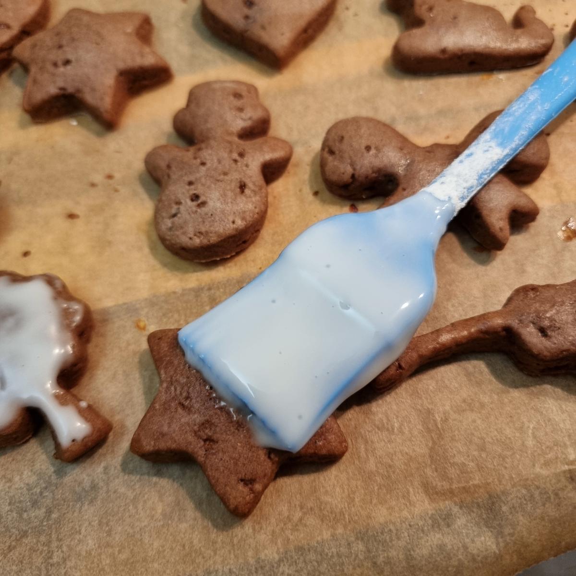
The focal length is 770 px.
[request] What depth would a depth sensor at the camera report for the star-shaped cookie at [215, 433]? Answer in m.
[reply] 0.191
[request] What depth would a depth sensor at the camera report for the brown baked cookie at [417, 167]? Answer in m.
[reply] 0.217
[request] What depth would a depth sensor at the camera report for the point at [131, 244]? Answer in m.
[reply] 0.227
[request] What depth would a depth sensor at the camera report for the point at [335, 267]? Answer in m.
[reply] 0.192
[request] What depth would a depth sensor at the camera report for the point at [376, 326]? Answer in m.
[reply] 0.187
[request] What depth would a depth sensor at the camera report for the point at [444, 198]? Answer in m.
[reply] 0.205
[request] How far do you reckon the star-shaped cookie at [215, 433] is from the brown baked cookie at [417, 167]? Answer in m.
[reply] 0.093
